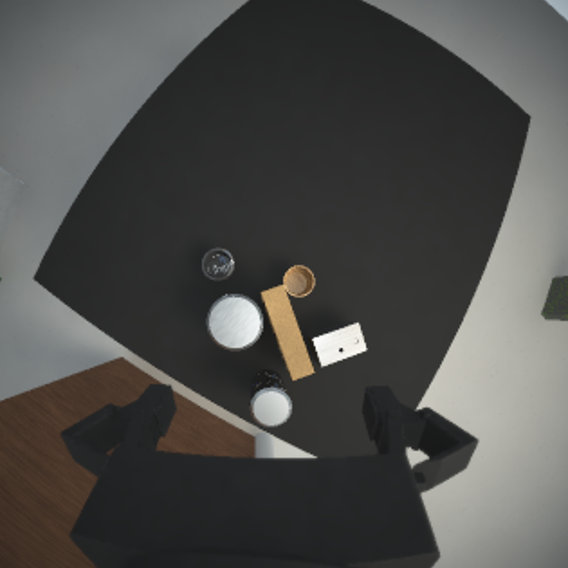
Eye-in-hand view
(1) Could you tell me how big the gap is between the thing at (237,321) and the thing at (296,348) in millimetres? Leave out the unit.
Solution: 9
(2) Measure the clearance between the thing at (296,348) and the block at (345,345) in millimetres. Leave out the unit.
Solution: 15
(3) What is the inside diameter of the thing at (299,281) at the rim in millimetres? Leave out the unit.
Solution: 44
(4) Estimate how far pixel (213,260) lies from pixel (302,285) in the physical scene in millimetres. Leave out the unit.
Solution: 149
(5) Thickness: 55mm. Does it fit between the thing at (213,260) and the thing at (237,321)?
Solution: no
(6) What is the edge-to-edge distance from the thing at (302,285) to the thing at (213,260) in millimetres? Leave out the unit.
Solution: 77
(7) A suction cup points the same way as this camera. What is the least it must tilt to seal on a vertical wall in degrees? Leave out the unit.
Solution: 83
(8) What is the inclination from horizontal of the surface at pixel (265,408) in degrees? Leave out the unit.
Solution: 0
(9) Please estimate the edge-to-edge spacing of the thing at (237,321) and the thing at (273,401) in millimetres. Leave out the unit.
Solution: 53
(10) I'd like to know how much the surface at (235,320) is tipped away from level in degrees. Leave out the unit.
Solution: 0
